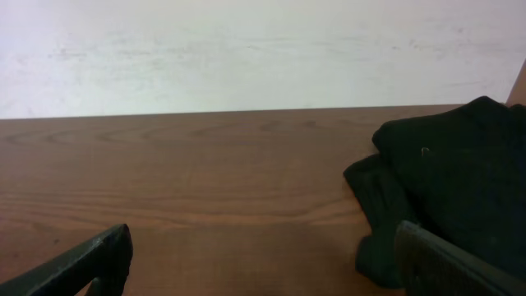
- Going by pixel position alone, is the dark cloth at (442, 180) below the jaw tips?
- No
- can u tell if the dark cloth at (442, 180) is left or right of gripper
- Right
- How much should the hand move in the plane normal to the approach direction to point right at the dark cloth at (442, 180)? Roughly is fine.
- Right 8 inches, down 3 inches
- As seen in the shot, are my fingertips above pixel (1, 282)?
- Yes
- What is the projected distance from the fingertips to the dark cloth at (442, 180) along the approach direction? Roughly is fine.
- 7 inches
